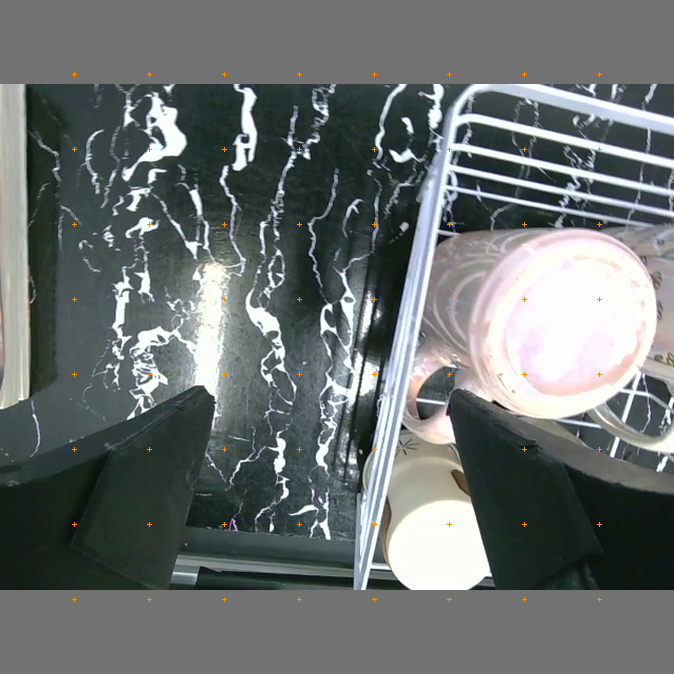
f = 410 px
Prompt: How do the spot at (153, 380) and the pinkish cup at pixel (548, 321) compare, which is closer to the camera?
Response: the pinkish cup at pixel (548, 321)

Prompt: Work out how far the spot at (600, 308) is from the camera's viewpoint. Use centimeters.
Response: 17 cm

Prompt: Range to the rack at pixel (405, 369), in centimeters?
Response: 19 cm

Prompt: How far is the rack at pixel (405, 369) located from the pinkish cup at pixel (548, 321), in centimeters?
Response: 6 cm

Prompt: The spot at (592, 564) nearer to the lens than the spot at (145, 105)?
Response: yep

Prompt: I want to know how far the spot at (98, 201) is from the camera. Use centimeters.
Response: 27 cm

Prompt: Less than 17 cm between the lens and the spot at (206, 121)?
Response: nope

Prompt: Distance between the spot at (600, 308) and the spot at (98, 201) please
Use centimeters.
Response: 30 cm

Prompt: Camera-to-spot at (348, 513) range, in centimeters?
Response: 34 cm

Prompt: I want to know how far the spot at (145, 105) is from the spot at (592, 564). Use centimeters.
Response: 32 cm

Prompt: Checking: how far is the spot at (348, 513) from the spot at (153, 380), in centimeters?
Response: 19 cm

